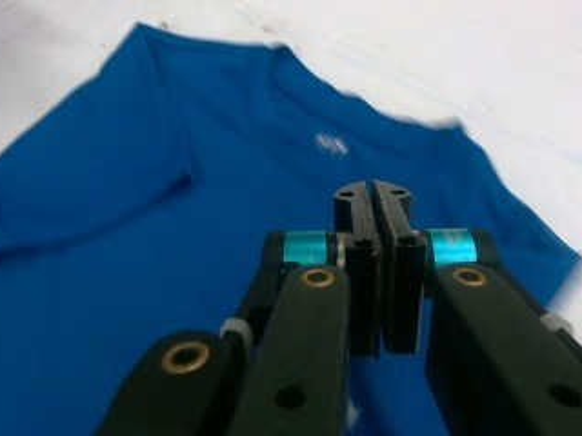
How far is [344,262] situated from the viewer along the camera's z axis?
88mm

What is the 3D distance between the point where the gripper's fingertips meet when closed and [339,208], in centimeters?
1.4

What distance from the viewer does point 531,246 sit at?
17.7cm

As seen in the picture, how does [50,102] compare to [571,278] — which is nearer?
[571,278]

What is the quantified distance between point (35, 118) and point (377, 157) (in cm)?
21.9

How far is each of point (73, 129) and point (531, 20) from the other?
0.301 metres

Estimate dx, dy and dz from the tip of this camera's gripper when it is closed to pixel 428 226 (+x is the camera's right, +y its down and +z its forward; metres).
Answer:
(0.049, -0.002, 0.080)

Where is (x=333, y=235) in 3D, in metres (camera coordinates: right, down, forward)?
(0.011, 0.004, 0.096)

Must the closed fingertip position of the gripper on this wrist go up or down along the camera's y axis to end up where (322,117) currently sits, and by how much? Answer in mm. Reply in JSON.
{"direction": "up", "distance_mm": 65}

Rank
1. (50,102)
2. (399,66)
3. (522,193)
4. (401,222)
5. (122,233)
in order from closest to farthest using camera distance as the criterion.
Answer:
(401,222) < (522,193) < (122,233) < (399,66) < (50,102)

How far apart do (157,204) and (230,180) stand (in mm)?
42

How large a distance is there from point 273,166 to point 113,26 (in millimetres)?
180

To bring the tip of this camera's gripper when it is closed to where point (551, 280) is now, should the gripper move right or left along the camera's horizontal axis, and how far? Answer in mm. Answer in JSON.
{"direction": "right", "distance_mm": 100}

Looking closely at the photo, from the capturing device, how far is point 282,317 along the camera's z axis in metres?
0.063

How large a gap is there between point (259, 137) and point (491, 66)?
0.150m

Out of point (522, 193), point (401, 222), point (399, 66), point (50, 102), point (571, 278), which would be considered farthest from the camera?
point (50, 102)

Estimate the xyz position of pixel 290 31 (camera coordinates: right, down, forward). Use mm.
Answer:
(0, -127, 270)

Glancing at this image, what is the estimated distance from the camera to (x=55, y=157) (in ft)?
0.815

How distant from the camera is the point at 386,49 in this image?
251 millimetres

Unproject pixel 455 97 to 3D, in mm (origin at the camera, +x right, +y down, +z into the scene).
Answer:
(98, -72, 227)

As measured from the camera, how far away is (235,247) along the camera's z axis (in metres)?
0.204

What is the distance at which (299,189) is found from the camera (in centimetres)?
21.2

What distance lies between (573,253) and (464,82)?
0.385 feet

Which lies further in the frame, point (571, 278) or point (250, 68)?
point (250, 68)

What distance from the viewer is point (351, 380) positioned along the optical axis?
16.7 centimetres

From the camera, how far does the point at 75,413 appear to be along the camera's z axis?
18.2 cm

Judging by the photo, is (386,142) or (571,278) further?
(386,142)
